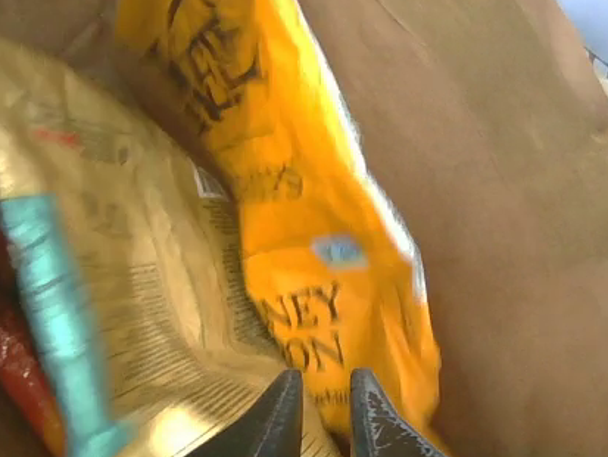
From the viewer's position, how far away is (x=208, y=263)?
0.972ft

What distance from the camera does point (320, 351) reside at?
294 millimetres

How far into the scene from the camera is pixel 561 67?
0.679ft

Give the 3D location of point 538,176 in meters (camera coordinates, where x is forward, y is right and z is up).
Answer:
(0.222, 0.093, 0.021)

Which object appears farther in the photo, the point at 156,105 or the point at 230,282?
the point at 156,105

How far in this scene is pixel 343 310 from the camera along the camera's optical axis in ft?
0.947

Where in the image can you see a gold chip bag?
[130, 264]

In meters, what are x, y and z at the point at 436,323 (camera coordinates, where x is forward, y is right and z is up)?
(0.269, 0.064, -0.046)

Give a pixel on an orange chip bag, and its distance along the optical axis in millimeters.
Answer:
[292,190], 286 millimeters

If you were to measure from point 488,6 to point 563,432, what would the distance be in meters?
0.165

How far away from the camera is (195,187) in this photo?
0.307 metres

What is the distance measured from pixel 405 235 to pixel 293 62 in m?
0.091

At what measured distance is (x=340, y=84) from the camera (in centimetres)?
27.2

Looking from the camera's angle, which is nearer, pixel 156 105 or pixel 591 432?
pixel 591 432

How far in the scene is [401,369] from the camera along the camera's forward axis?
0.269 m

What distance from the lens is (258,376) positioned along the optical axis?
289mm

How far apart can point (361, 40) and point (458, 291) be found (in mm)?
119

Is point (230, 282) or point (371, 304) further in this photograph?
point (230, 282)

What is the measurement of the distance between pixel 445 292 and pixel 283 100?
114 millimetres
